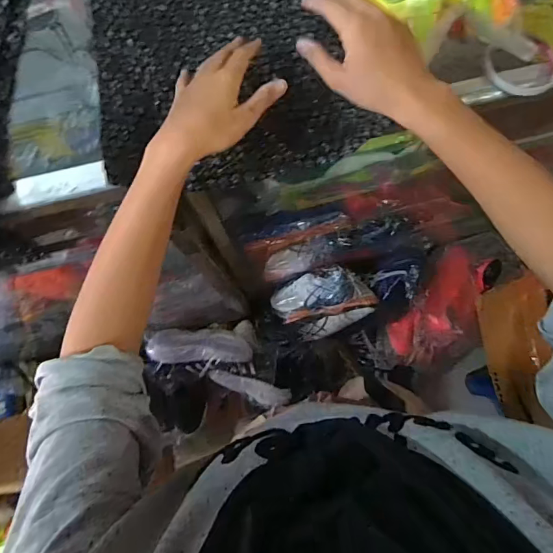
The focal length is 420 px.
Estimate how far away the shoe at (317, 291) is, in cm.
114.2
